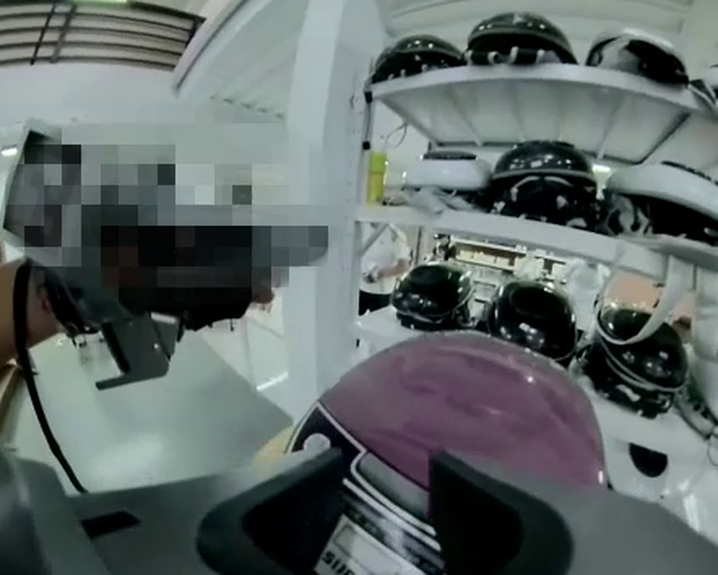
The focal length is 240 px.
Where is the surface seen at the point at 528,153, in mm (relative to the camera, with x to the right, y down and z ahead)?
(415, -358, 514)

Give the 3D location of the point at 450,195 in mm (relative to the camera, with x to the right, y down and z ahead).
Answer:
(248, -261, 646)

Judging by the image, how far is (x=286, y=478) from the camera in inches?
2.69

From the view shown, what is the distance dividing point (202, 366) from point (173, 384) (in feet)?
1.010

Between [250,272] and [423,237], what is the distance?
4.154 feet

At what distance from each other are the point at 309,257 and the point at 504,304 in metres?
0.740

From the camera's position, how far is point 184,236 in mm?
118

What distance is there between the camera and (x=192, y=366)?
6.085ft

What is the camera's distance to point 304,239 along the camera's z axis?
145 millimetres

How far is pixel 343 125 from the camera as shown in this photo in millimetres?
784

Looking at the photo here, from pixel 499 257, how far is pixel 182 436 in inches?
224.85

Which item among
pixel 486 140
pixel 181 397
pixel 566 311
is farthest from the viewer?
pixel 181 397

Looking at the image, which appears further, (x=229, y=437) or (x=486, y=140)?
(x=229, y=437)

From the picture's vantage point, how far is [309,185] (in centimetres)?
81.1

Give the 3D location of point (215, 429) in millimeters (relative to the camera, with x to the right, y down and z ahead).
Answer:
(-888, 812, 1229)

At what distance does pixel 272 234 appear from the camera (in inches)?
5.18

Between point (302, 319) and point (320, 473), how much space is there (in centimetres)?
88.2

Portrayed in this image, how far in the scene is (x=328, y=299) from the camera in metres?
0.911

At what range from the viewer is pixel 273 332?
1512 mm

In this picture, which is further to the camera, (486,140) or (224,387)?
(224,387)

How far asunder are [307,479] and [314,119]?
0.942 m

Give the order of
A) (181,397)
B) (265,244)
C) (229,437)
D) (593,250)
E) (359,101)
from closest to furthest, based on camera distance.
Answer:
(265,244)
(593,250)
(359,101)
(229,437)
(181,397)

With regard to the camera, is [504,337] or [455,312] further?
[455,312]
